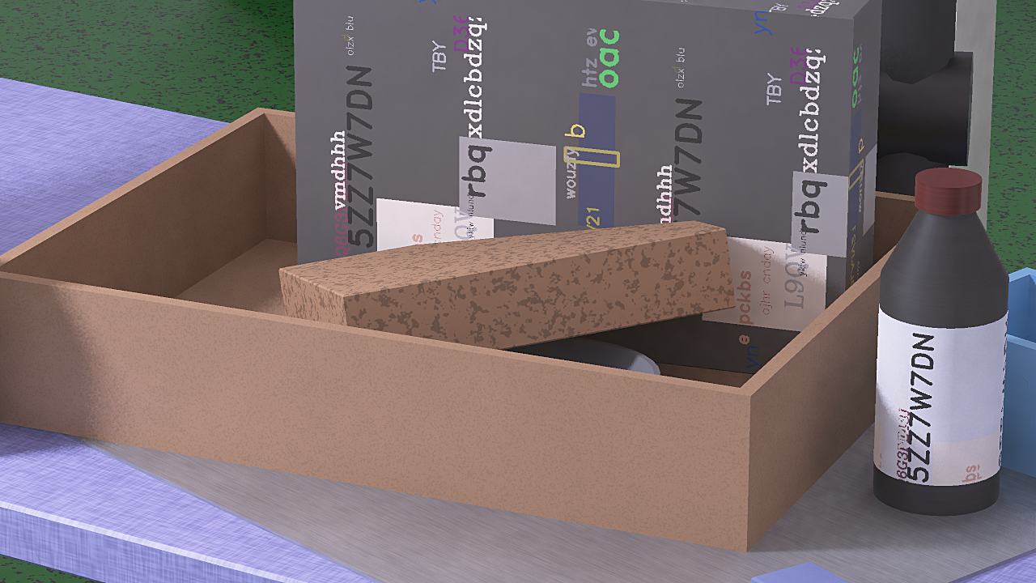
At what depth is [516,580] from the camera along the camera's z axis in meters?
1.752

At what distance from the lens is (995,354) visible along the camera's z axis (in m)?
1.807

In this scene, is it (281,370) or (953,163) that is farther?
(953,163)

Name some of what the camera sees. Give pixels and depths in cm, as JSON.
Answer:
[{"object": "box", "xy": [520, 284], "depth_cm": 189.9}]

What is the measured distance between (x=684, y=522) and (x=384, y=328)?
187 millimetres

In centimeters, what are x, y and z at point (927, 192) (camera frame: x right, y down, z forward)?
(18.5, -4.5, 178.9)

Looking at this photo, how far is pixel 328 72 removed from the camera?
2.007 meters

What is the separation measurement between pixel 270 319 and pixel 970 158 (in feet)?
5.649

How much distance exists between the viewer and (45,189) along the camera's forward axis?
7.472ft

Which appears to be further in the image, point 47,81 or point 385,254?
point 47,81

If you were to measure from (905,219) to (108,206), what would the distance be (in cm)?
40.4

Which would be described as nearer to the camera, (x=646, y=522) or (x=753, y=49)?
(x=646, y=522)

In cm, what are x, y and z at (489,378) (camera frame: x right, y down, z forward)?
(-1.3, 4.0, 180.8)

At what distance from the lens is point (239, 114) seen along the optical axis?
4621mm

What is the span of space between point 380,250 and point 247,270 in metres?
0.126

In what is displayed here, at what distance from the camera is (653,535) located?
70.81 inches

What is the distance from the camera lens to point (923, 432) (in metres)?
1.810

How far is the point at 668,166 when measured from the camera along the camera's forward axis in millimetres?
1963
